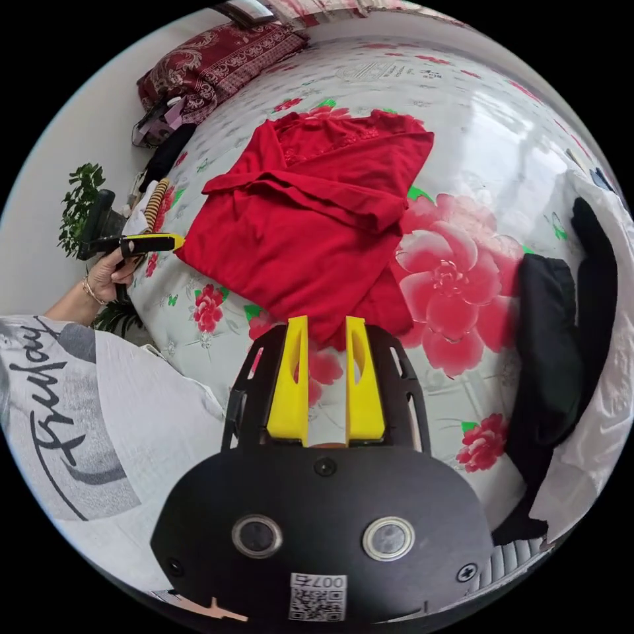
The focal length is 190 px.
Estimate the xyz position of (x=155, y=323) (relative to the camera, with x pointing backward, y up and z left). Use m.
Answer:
(-0.324, 0.002, 0.364)

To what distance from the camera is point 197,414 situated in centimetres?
21.7

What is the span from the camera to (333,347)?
18.9 centimetres

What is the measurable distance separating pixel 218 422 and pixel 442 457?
299 mm

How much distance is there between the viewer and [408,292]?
165mm

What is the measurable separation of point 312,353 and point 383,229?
0.147 meters

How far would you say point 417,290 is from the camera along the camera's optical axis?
162 mm

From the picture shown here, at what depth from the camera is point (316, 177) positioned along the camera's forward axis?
0.616 ft

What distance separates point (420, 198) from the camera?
16.1cm

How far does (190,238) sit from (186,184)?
28.9 centimetres

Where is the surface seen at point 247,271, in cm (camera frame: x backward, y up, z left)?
(-21.0, 6.4, 8.5)

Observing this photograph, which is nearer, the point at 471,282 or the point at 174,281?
the point at 471,282

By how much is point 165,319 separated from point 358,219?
39.2 cm

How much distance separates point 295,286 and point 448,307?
154mm

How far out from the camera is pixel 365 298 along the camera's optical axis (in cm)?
17.7

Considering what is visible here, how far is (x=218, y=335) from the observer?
247 mm

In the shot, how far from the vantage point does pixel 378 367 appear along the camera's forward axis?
0.081m

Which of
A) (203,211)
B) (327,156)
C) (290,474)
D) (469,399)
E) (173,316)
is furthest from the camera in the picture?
(173,316)

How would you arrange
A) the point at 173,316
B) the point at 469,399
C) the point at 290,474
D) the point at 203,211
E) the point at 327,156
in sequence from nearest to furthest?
the point at 290,474 → the point at 469,399 → the point at 327,156 → the point at 203,211 → the point at 173,316

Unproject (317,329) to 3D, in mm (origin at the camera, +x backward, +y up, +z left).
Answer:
(-186, -5, -1)

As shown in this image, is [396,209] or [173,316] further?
[173,316]

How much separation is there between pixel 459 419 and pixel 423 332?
0.098 meters
